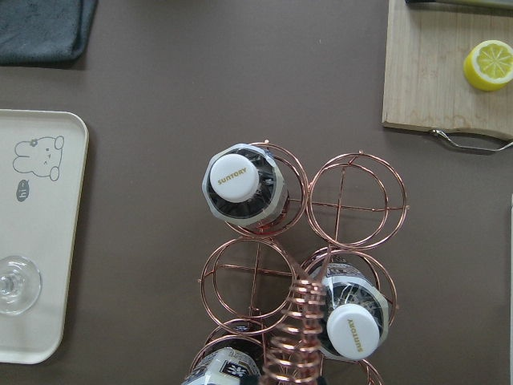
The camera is 463 millimeters above the tabletop.
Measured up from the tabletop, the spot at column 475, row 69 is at 25 millimeters.
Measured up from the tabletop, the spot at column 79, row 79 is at 0 millimeters.
